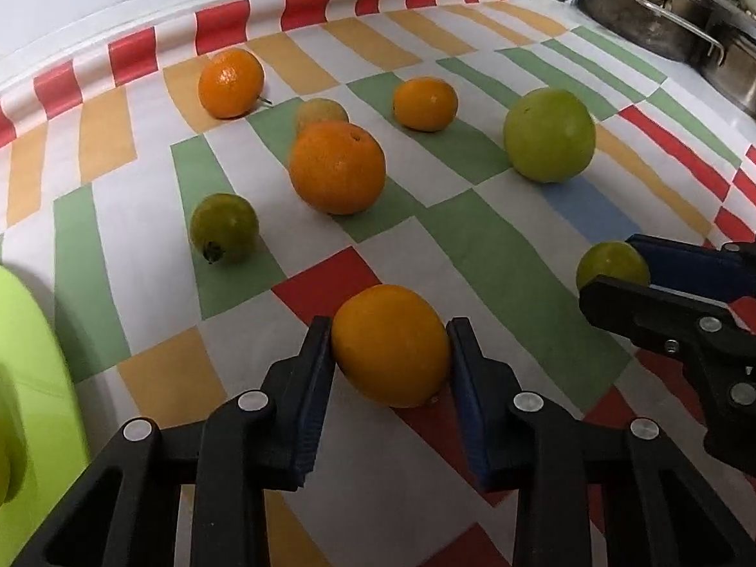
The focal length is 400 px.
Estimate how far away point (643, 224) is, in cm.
18.8
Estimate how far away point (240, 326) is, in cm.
13.4
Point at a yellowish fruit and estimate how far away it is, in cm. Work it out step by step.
Location: (317, 111)
Endpoints: (294, 119), (343, 106)
Size in the image = sqrt((343 - 294)**2 + (119 - 106)**2) = 51 px
Real size ~ 2.6 cm
Depth = focal length * real size / size in the image = 400 * 2.6 / 51 = 20.4 cm
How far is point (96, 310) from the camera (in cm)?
12.8
